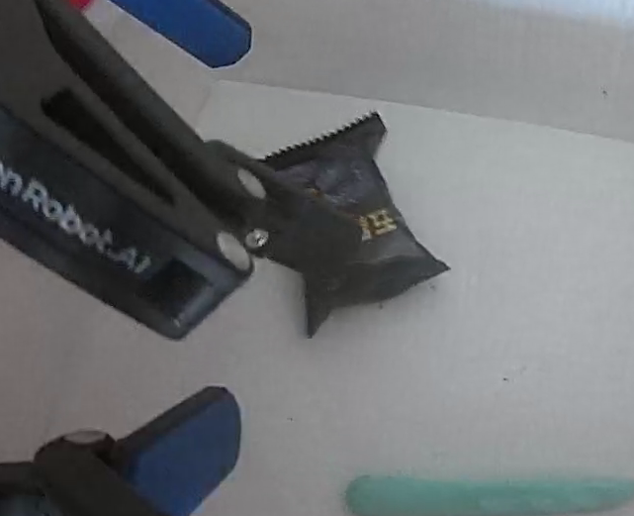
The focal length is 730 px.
Is the point at (315, 360) further back in the scene than the point at (88, 464)? Reply YES or NO.

YES

Work out how far the point at (324, 418) is from the camera's viewpoint. Give it in mm. Number only.

246

In this picture, how far from the camera is the point at (459, 359), in mm? Number only.

247

How much distance separates the camera from the point at (121, 260), in mm? Number only.

98

What depth would a depth sensor at the camera report for the point at (467, 74), in mm? Number only.

279

